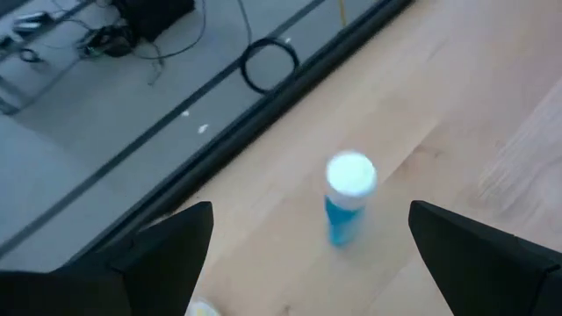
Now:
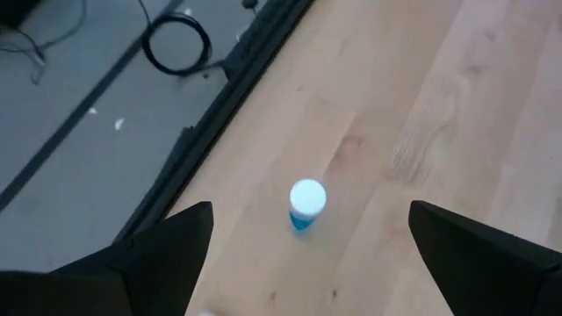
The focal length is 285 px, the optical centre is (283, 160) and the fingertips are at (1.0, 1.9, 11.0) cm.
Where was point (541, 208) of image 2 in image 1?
out of view
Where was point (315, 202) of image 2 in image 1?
[359, 181]
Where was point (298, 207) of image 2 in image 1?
[337, 185]
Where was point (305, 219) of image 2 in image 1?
[347, 208]
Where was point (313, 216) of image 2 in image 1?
[356, 201]
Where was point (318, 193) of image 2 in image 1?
[364, 172]
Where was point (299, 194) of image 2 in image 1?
[340, 169]
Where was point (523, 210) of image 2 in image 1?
out of view
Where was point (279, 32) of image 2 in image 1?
[365, 27]
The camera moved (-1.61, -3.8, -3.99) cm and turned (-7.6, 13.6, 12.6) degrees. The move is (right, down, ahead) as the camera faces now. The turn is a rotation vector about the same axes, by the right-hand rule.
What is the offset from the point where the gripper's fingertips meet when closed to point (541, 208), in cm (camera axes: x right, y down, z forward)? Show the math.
Same point in image 1: out of view, so can't triangulate
Depth ≈ 24.6 cm
Right of the camera ≈ 22.6 cm
Down from the camera ≈ 4.2 cm
From the fingertips = (right, down, depth) - fingertips = (22.6, 4.2, 24.6) - (1.0, 1.9, 11.0) = (21.6, 2.3, 13.6) cm
Between the fingers? no
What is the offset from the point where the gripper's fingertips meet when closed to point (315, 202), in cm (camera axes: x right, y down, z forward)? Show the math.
Same point in image 1: (359, 181)
Lens distortion: small
With the camera's turn undone = (359, 181) rotated by (7.6, -13.6, -12.6) degrees = (289, 134)
Shift in y = 134 - 202 = -68 px
Pixels from centre = 134 - 160 = -26 px
Depth = (focal length · move down - pixels from centre · move ahead) / shift = (285 · (-3.8) - (-26) · (-3.99)) / (-68) = (-1083 - 103.74) / (-68) = -1186.74 / (-68) = 17.5 cm
Right of the camera = (x - centre x) · depth / focal length = (315 - 283) · 17.5 / 285 = 2.0 cm
Down from the camera = (y - centre y) · depth / focal length = (202 - 160) · 17.5 / 285 = 2.6 cm
From the fingertips = (right, down, depth) - fingertips = (2.0, 2.6, 17.5) - (1.0, 1.9, 11.0) = (1.0, 0.7, 6.5) cm
Between the fingers? no
